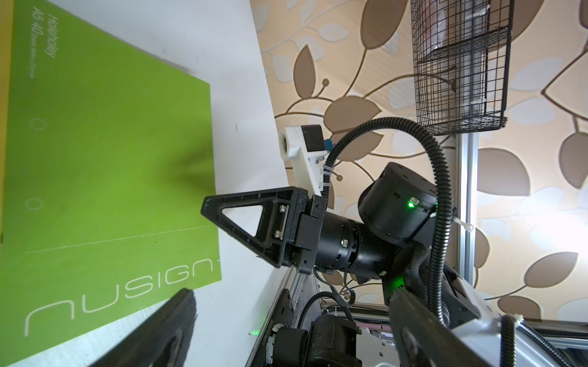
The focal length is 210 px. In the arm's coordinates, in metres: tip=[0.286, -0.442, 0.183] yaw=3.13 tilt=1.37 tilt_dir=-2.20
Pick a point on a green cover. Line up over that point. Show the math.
Green cover: pixel (109, 239)
Where the gripper would land: (79, 296)
Error right in the picture ~ 0.004 m
Error up in the picture ~ 0.037 m
Picture right, in the arm's axes = (cos(yaw), sin(yaw)) = (cos(3.13), sin(3.13)) = (-1.000, 0.012)
Picture up, in the arm's axes = (-sin(yaw), cos(yaw)) = (-0.012, -1.000)
Move = error right * picture right + error up * picture up = 0.004 * (-1.000, 0.012) + 0.037 * (-0.012, -1.000) = (-0.004, -0.037) m
Goal = tip + move = (0.286, -0.442) + (-0.004, -0.037) = (0.282, -0.479) m
Length of the move = sqrt((-0.004)**2 + (-0.037)**2) = 0.037 m
Lined up already (within 0.02 m)? 0.037 >= 0.02, so no
